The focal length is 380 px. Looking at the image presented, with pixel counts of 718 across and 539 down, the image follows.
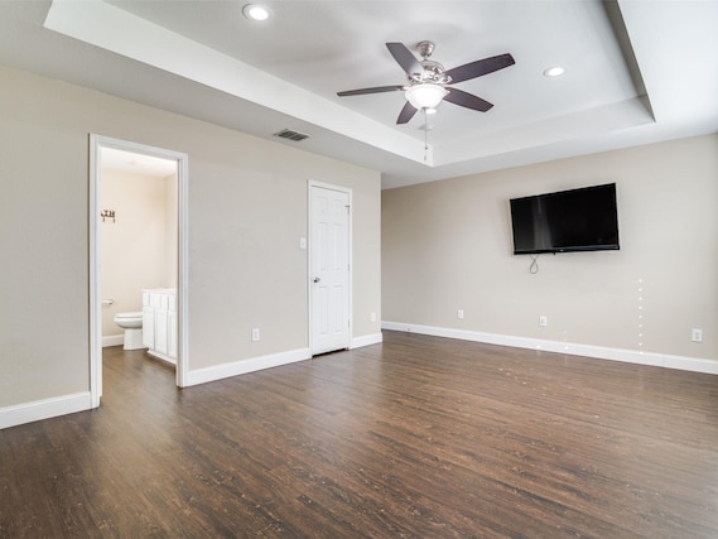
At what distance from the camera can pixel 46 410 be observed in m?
2.94

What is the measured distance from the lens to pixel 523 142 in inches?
177

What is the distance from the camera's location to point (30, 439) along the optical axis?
261 cm

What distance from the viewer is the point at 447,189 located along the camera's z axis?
6.08m

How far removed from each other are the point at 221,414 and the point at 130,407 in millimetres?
812

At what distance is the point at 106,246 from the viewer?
578 centimetres

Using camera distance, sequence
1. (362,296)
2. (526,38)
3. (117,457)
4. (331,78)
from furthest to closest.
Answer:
(362,296), (331,78), (526,38), (117,457)

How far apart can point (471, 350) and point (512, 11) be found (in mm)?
3862

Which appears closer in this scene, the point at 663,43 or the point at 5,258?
the point at 663,43

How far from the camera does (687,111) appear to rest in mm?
3352

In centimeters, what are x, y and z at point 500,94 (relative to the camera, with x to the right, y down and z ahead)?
(138, -170, 369)

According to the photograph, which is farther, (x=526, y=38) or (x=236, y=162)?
(x=236, y=162)

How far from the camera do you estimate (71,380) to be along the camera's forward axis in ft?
10.1

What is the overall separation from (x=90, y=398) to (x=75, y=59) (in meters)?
2.48

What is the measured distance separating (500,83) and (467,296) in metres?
3.20

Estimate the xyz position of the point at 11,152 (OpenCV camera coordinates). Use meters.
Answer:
(-2.45, -0.83, 2.84)

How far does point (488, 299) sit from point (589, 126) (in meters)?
2.59

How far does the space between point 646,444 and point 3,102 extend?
16.1 ft

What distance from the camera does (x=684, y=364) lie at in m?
4.03

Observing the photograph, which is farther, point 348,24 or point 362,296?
point 362,296

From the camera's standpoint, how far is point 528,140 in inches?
175

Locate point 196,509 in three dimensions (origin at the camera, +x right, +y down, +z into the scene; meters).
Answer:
(-0.76, 1.12, 1.83)

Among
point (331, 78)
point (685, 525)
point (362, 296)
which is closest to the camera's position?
point (685, 525)
